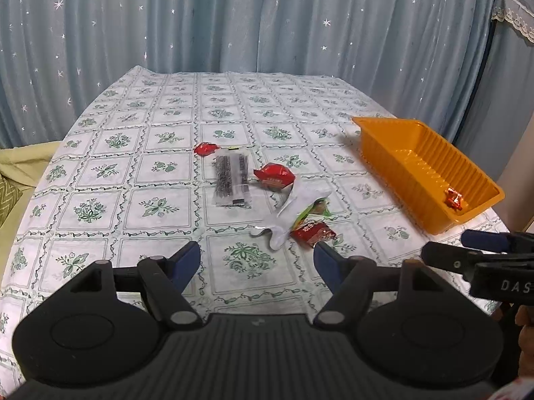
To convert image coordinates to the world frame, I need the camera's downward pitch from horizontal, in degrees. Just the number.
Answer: 44
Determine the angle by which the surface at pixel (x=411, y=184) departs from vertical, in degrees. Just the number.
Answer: 21
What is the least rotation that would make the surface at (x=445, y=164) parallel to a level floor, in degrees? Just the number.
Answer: 77
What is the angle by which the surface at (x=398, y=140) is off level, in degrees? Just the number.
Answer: 73
